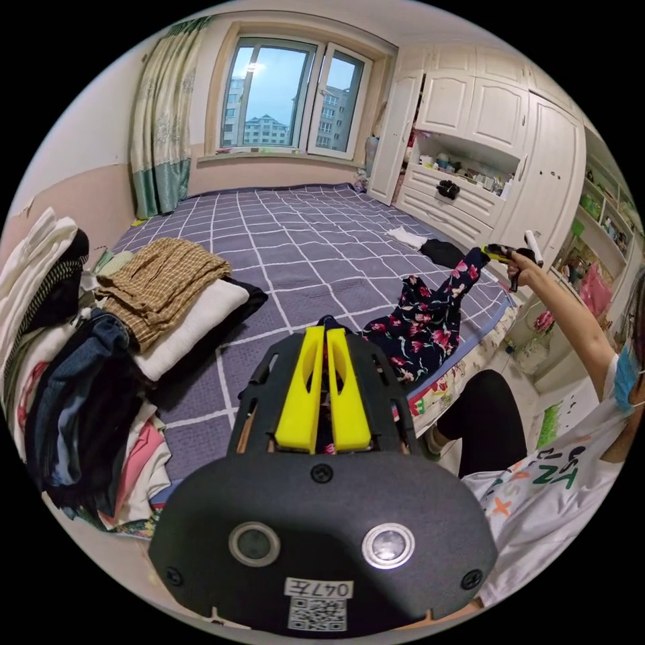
distance from camera to the bed at (288, 248)? Use meters. -> Around 0.727m
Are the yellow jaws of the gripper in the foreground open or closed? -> Closed, or nearly so.
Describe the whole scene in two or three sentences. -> A bedroom is seen through a fisheye lens, with a large bed under a dark grid-patterned cover and piles of clothes on it. A person in a white printed top and a face mask sits at the right, holding a tool out over the bed. White cabinets, shelves and a window with a curtain are in the background.
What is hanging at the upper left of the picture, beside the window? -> It is a long patterned curtain in cream and green.
